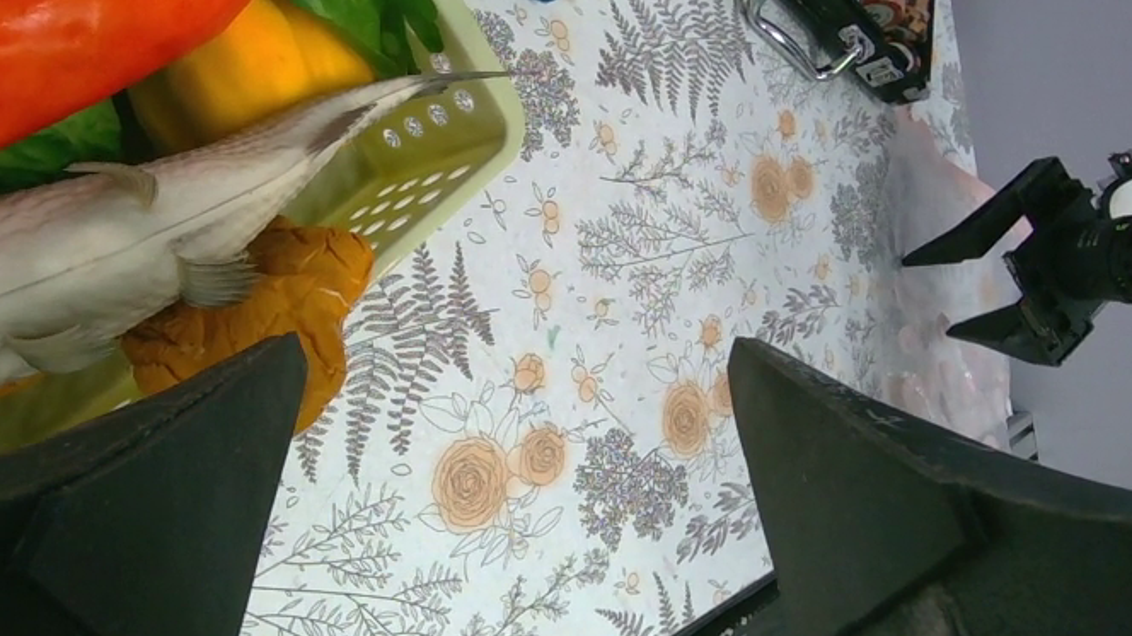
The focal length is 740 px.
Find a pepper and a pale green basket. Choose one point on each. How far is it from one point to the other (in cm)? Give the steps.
Pepper: at (280, 60), depth ≈ 20.5 cm
Pale green basket: at (425, 159), depth ≈ 27.6 cm
Offset in the image plane ≈ 3.6 cm
Depth offset = 27.6 − 20.5 = 7.1 cm
Straight-line distance = √(offset in the image plane² + depth offset²) = √(3.6² + 7.1²) = 8.0 cm
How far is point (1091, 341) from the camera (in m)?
0.700
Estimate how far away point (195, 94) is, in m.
0.203
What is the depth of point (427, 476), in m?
0.306
